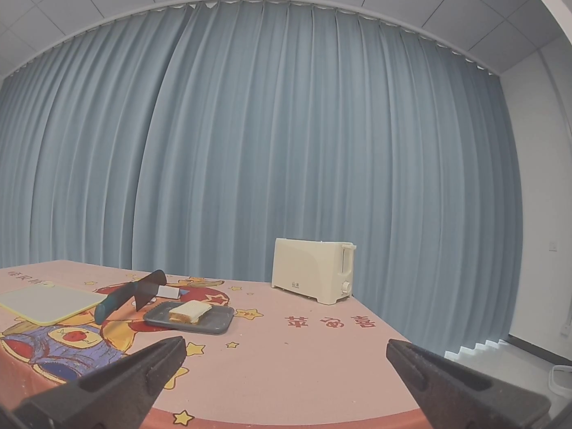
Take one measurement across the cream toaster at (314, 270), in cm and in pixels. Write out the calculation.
Physical span ≈ 23.8 cm
Endpoints: (273, 267), (352, 274)
Apparent span = √((352 − 273)² + (274 − 267)²) = 79 px
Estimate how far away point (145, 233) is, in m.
1.138
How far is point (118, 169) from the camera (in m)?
1.110
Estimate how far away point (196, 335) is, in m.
0.307
